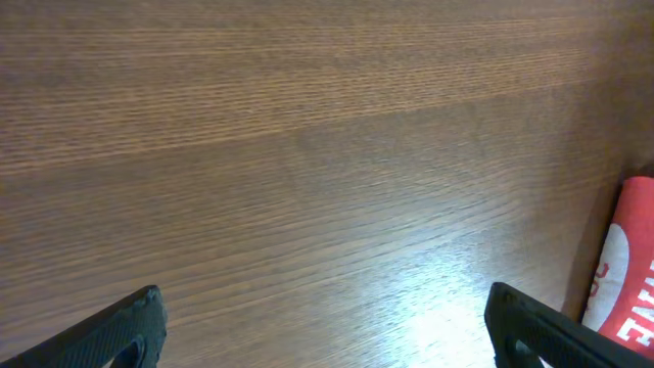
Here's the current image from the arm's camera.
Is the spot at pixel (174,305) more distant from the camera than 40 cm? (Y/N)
N
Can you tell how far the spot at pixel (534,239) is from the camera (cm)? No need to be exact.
It's about 30 cm away.
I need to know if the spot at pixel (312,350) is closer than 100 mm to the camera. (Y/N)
N
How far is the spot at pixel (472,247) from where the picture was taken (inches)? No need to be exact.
Estimated at 11 in.
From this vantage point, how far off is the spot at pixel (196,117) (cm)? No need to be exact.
Maybe 19 cm.
